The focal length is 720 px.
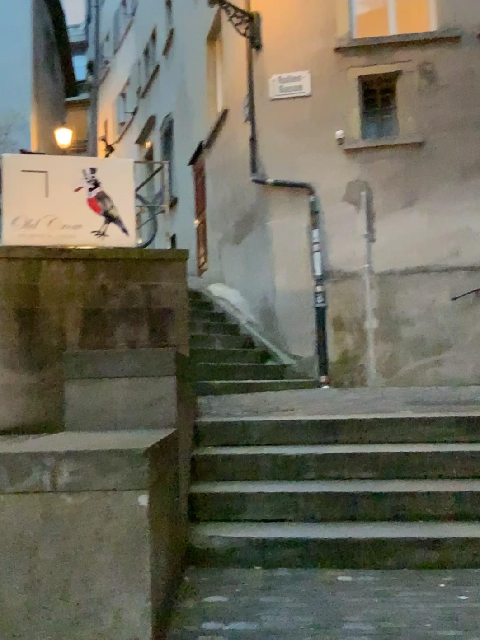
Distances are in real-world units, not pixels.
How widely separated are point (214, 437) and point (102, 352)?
4.26 feet

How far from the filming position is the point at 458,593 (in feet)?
9.07

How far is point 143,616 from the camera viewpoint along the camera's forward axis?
2.04 meters

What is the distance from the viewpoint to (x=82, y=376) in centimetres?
312

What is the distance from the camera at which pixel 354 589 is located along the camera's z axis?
2833mm

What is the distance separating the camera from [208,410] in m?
4.59

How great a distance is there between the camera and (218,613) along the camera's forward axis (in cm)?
258

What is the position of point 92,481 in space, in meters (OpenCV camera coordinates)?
(-0.42, 0.47, 2.06)

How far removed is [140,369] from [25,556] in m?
1.17

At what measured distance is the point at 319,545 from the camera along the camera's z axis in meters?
3.27

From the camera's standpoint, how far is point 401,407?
4.32 m

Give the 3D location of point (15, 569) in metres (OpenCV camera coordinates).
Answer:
(-0.65, 0.72, 2.04)

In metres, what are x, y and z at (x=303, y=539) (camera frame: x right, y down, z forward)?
(0.29, 1.01, 3.31)

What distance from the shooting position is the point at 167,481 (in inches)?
107
